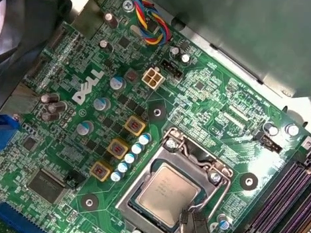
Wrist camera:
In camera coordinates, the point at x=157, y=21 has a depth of 14.5 cm.
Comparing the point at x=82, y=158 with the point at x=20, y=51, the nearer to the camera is the point at x=20, y=51.
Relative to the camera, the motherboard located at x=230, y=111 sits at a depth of 16.9 cm.
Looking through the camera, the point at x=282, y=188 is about 16.2 cm away.
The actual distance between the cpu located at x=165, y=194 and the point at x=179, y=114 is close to 5.3 cm.
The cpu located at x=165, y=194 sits 16.8 cm from the camera.
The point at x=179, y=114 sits 17.2 cm from the camera.
